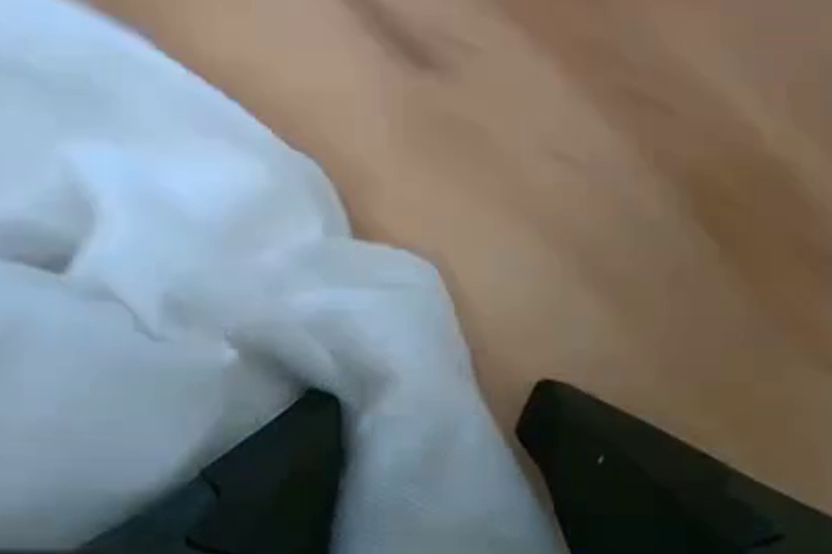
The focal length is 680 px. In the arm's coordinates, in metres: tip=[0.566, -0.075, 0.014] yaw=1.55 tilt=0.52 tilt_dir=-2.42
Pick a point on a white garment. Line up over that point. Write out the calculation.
White garment: at (420, 478)
Going straight down, the gripper lands at: (455, 414)
Offset right in the picture ≈ -0.003 m
Offset up in the picture ≈ -0.008 m
Picture right, in the arm's axes = (cos(yaw), sin(yaw)) = (cos(1.55), sin(1.55)) = (0.021, 1.000)
Picture up, in the arm's axes = (-sin(yaw), cos(yaw)) = (-1.000, 0.021)
Move = offset right × picture right + offset up × picture up = -0.003 × (0.021, 1.000) + (-0.008) × (-1.000, 0.021) = (0.008, -0.003) m
Target = tip + move = (0.566, -0.075) + (0.008, -0.003) = (0.574, -0.078) m
Length of the move = √(0.008² + (-0.003)²) = 0.009 m
Already lined up (within 0.02 m)? 0.009 < 0.02, so yes
